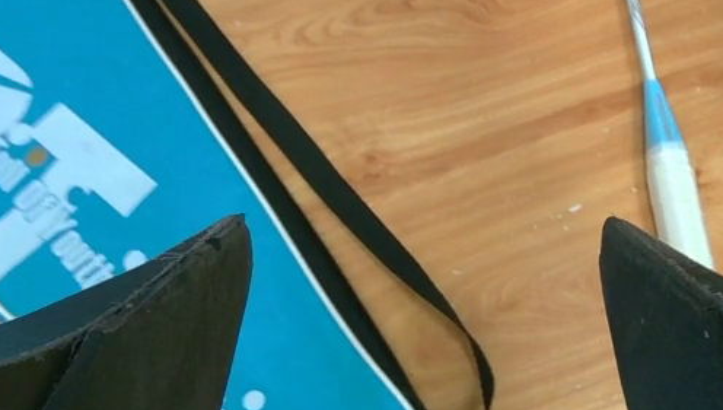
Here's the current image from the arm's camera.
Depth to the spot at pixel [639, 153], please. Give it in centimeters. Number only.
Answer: 36.8
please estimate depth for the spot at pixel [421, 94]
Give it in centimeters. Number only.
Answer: 38.9
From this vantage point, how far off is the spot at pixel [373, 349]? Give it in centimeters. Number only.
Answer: 33.7
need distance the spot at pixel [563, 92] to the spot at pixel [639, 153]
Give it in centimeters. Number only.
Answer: 6.0
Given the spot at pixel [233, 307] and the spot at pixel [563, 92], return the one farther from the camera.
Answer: spot at pixel [563, 92]
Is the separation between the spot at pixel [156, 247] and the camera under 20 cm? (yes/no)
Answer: no
